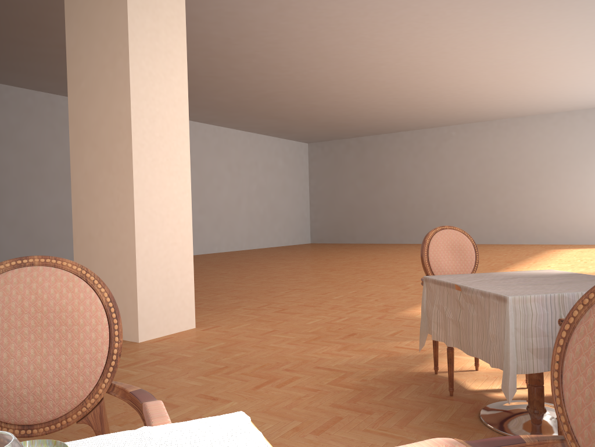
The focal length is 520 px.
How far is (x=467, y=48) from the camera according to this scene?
935cm

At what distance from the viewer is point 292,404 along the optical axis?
2785mm

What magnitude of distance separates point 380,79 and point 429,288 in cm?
938

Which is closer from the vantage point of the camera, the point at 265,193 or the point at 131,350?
the point at 131,350

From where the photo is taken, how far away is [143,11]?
4404mm

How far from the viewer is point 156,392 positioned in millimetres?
3046

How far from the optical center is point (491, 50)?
31.1 ft

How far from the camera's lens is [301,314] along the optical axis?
5.40m

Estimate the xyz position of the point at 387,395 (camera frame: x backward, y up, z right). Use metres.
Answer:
(-2.89, -0.93, 0.51)

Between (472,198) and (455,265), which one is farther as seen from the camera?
(472,198)

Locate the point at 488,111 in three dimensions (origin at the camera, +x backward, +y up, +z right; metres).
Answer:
(-15.16, 3.48, 5.63)

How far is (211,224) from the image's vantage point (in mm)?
16045

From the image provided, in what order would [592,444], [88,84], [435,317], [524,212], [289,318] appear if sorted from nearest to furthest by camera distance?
[592,444] → [435,317] → [88,84] → [289,318] → [524,212]

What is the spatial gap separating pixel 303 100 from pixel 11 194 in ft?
23.3

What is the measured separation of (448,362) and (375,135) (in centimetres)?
1683

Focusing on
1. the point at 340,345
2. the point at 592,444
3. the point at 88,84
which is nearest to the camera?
the point at 592,444

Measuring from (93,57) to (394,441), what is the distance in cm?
401

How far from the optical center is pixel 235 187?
16992 mm

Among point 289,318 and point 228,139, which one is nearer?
point 289,318

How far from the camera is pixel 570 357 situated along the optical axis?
847 millimetres

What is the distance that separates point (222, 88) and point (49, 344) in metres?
11.2

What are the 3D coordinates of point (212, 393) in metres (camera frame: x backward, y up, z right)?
(-3.01, -0.95, -0.49)

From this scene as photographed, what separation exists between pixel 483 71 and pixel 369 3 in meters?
4.65
